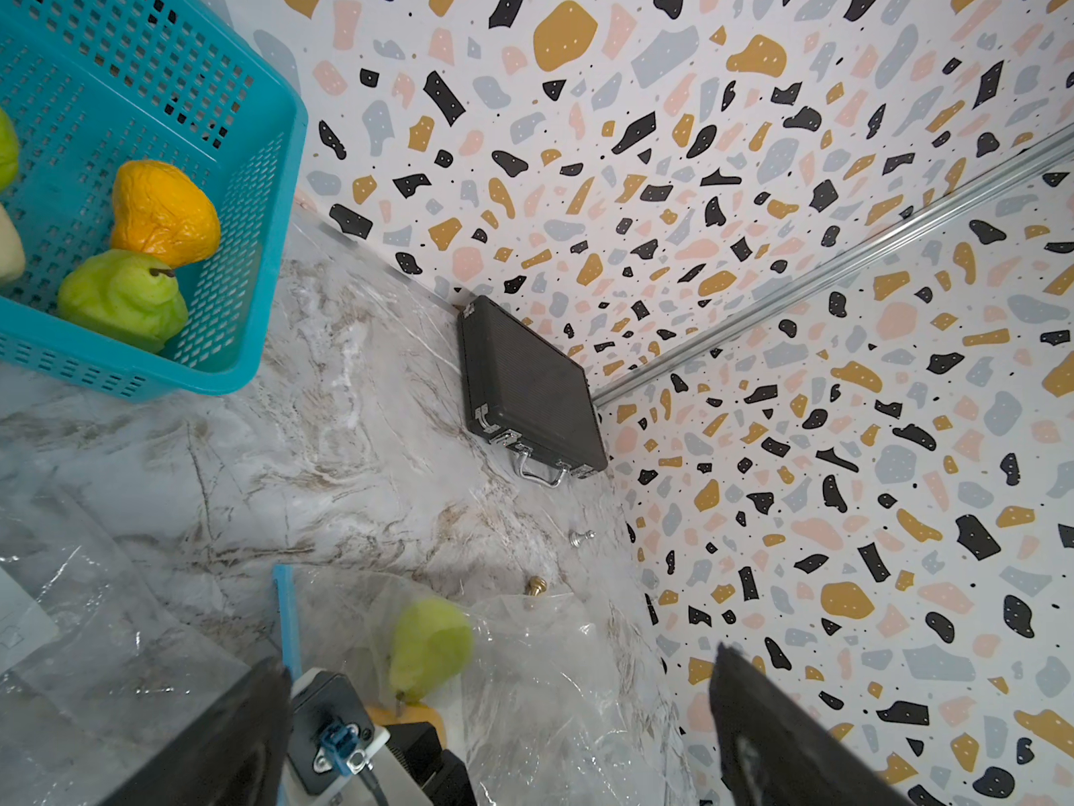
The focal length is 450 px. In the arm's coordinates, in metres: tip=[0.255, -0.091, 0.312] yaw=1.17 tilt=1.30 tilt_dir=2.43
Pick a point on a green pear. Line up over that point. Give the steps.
Green pear: pixel (428, 645)
Going straight down, the gripper lands at: (95, 765)
Gap right in the image ≈ 0.181 m
Gap up in the image ≈ 0.084 m
Image right, in the arm's axes = (cos(yaw), sin(yaw)) = (cos(1.17), sin(1.17)) = (0.390, 0.921)
Image up, in the arm's axes = (-sin(yaw), cos(yaw)) = (-0.921, 0.390)
Move = gap right × image right + gap up × image up = 0.181 × (0.390, 0.921) + 0.084 × (-0.921, 0.390) = (-0.007, 0.199) m
New position = tip + move = (0.255, -0.091) + (-0.007, 0.199) = (0.248, 0.108) m
Length of the move = √((-0.007)² + 0.199²) = 0.199 m
Lined up before the move (within 0.02 m)? 0.199 ≥ 0.02, so no
